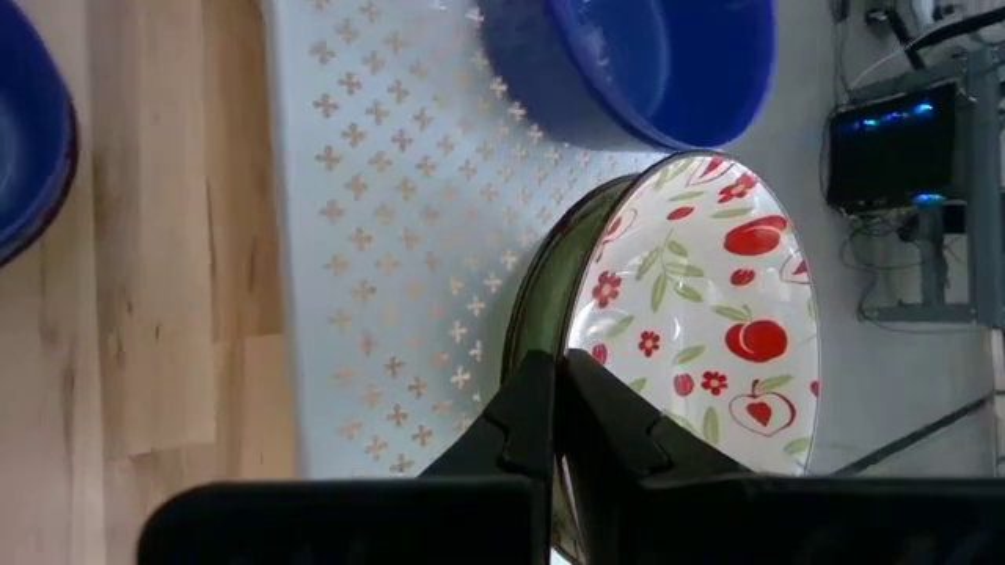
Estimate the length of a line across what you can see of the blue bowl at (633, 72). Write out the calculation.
Real size ≈ 10.6 cm
Edge pixels: (501, 75), (770, 75)
Size in the image = 770 − 501 = 269 px
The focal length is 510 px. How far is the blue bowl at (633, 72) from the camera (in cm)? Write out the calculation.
Depth = focal length × real size / size in the image = 510 × 10.6 / 269 = 20.1 cm
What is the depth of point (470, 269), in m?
0.178
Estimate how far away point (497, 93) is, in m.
0.189
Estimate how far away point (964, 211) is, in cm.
236.3
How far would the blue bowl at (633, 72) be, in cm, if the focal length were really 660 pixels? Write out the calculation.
Depth = focal length × real size / size in the image = 660 × 10.6 / 269 = 26.0 cm
